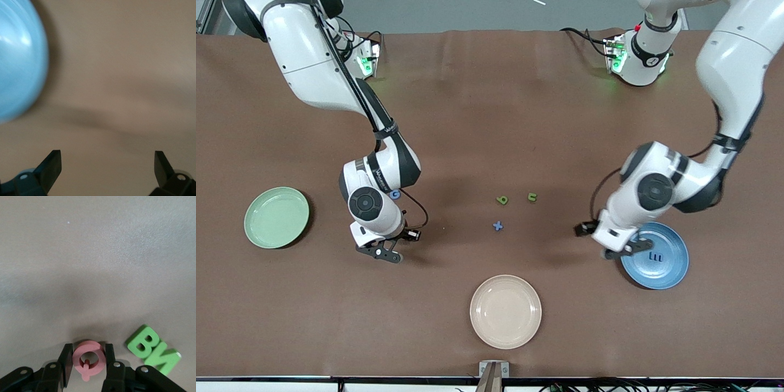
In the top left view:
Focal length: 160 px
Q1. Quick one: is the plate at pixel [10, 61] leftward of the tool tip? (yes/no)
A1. Yes

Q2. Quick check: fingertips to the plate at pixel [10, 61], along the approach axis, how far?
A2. 57 millimetres

